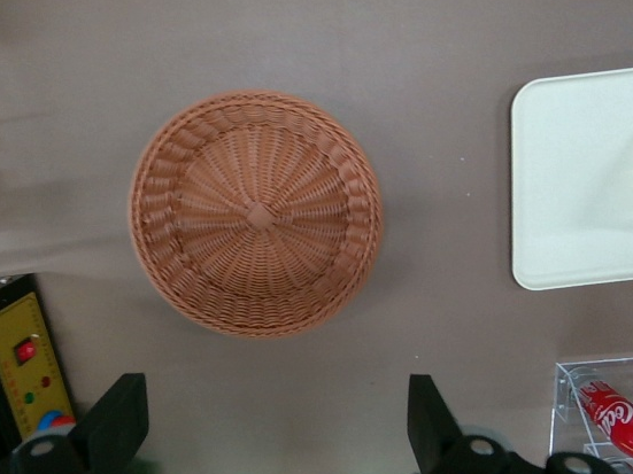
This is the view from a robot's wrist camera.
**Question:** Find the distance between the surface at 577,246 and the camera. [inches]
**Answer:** 22.7 inches

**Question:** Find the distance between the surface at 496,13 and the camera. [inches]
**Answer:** 20.1 inches

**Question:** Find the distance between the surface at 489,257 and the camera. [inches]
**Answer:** 22.9 inches

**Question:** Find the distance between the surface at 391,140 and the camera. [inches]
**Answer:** 21.5 inches

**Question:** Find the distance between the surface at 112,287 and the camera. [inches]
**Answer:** 23.3 inches

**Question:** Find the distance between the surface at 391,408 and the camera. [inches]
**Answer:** 25.1 inches

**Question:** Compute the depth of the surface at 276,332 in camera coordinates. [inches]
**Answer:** 21.4 inches

